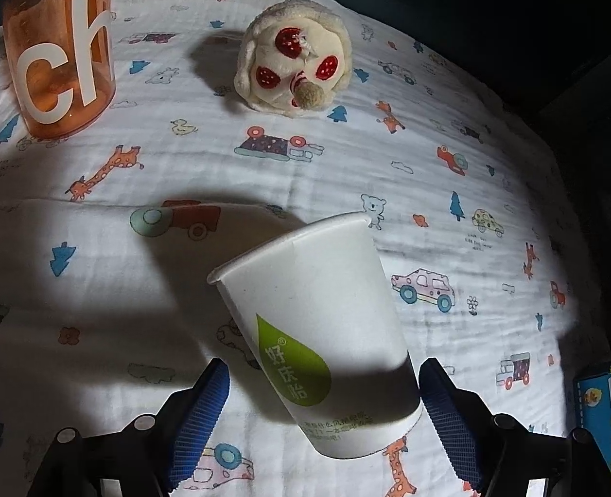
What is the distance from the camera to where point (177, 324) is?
0.419 feet

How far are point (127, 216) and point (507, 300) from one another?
0.942 feet

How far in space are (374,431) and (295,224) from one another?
11.7 cm

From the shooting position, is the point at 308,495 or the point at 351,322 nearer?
the point at 351,322

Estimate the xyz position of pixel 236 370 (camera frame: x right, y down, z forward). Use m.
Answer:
(-0.033, 0.056, 0.129)

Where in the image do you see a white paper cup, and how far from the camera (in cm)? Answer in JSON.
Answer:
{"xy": [323, 337], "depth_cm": 8.5}

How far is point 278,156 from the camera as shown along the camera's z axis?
0.19 metres

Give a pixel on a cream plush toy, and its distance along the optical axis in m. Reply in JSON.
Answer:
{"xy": [294, 70], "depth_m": 0.159}

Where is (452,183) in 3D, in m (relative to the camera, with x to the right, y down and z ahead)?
(0.134, -0.064, 0.250)

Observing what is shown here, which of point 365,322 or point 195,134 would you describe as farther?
point 195,134

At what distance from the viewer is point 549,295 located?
0.25 meters

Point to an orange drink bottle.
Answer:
[61,60]

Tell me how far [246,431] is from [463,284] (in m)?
0.18

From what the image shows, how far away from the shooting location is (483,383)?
17.1cm

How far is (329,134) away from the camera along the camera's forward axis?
0.22 m

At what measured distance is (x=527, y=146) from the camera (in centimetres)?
39.1

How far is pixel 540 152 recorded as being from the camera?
41.2 cm

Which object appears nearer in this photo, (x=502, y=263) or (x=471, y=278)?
(x=471, y=278)

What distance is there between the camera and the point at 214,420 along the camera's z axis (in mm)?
92

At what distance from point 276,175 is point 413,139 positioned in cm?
15.0
